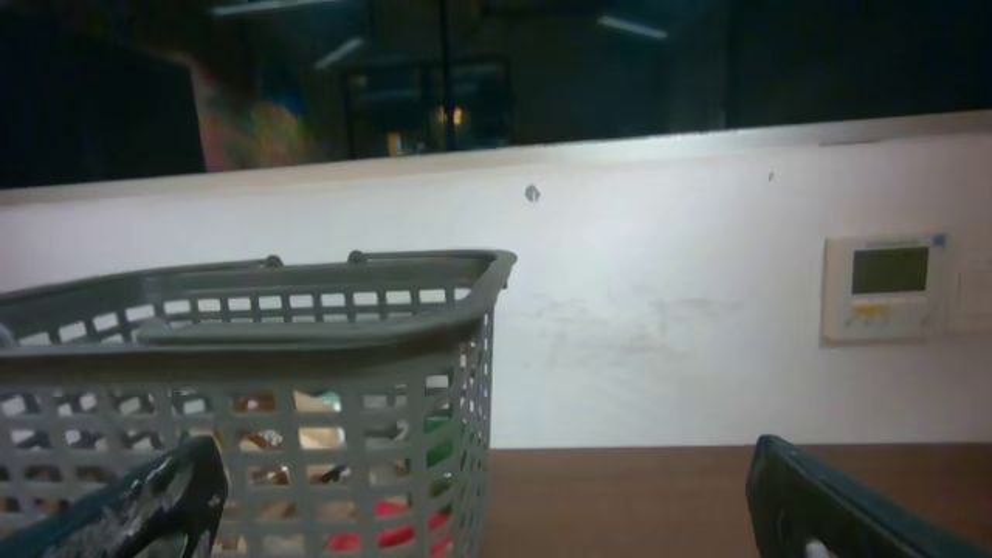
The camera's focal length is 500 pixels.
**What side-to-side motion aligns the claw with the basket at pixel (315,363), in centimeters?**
Something like 8.9 cm left.

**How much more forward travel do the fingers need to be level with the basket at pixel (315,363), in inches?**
About 5.4 in, forward only.

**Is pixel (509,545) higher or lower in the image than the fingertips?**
Pixel (509,545) is lower in the image.

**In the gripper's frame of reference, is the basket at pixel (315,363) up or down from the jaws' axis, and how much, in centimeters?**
Go 7.2 cm down.

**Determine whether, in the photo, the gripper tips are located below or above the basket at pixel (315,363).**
In the photo, the gripper tips are below the basket at pixel (315,363).

